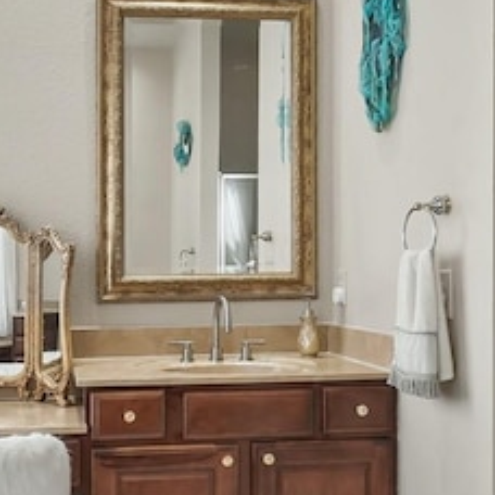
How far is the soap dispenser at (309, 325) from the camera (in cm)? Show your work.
Edges: (305, 302), (311, 357)
Actual size ≈ 20.0 cm
Apparent size = √((311 − 305)² + (357 − 302)²) = 55 px
Focal length ≈ 820 px
Depth = focal length × actual size ÷ apparent size = 820 × 20.0 ÷ 55 = 298.2 cm
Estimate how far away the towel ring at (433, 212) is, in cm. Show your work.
Edges: (434, 195), (434, 249)
Actual size ≈ 14.6 cm
Apparent size = 249 − 195 = 54 px
Depth = focal length × actual size ÷ apparent size = 820 × 14.6 ÷ 54 = 221.7 cm
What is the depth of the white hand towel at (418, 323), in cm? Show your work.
Edges: (431, 248), (421, 397)
Actual size ≈ 38.7 cm
Apparent size = √((431 − 421)² + (397 − 248)²) = 149 px
Depth = focal length × actual size ÷ apparent size = 820 × 38.7 ÷ 149 = 213.0 cm
